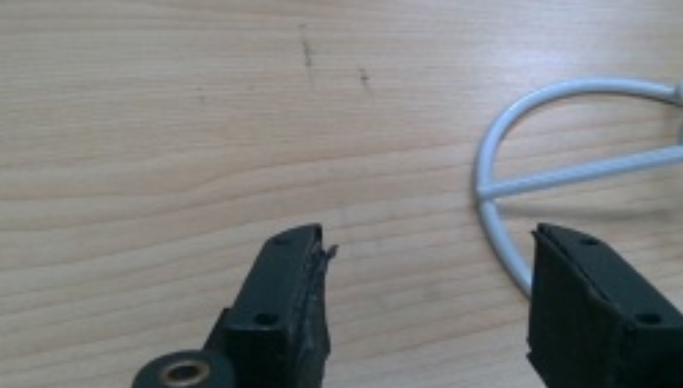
- In this image, is pixel (593, 196) over 40 centimetres away from the camera?
- No
- Of pixel (59, 94) and pixel (100, 301), is the latter farther from the camera?
- No
- Please compare pixel (510, 284) and pixel (67, 138) and say which is nearer to the camera.
- Pixel (510, 284)
- What depth does the camera see pixel (607, 370) at? Use cm. Round it.
- 7 centimetres
- Work out how far pixel (436, 61) is from the camera's viewpoint. Use cm. Round it.
- 25 centimetres
- how far away is pixel (100, 301) from pixel (59, 94)
Use cm. Round it.
- 9 centimetres
- Not the pixel distance, the real one: how far is pixel (510, 284) from pixel (607, 370)? Use cm. Round it.
- 11 centimetres
